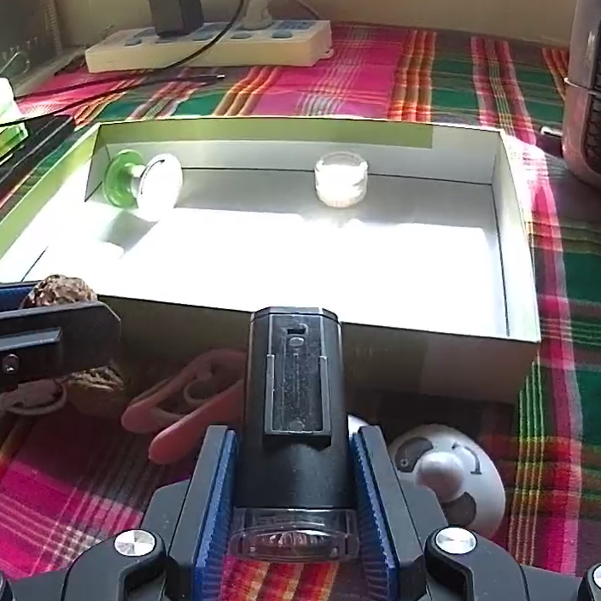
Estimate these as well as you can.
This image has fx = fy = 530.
Horizontally, relative to the black torch-like gadget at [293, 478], is the box at [426, 271] left or right in the picture?
Answer:
Right.
Is the black torch-like gadget wider than a width of 2 in? Write 1 for yes and 0 for no.
Answer:
0
Relative to the box at [426, 271], is the black torch-like gadget up or down in the image?
Answer:
Down.
If the box at [426, 271] were pushed to the black torch-like gadget, would it move closer to the viewer or farther from the viewer?
Answer:
Closer.
